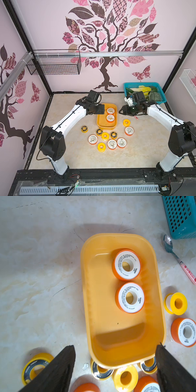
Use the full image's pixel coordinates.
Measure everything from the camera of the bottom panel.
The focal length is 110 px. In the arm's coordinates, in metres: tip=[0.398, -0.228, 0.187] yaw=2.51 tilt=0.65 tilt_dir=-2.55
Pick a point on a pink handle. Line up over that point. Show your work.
Pink handle: at (189, 273)
Going straight down, the gripper lands at: (94, 324)
Gap right in the image ~ 0.279 m
Gap up in the image ~ 0.131 m
Image right, in the arm's axes = (cos(yaw), sin(yaw)) = (cos(2.51), sin(2.51)) = (-0.807, 0.590)
Image up, in the arm's axes = (-sin(yaw), cos(yaw)) = (-0.590, -0.807)
Move = gap right * image right + gap up * image up = 0.279 * (-0.807, 0.590) + 0.131 * (-0.590, -0.807) = (-0.302, 0.059) m
Goal = tip + move = (0.398, -0.228) + (-0.302, 0.059) = (0.096, -0.169) m
Distance to move = sqrt((-0.302)**2 + 0.059**2) = 0.308 m
Lined up already (within 0.02 m)? 0.308 >= 0.02, so no
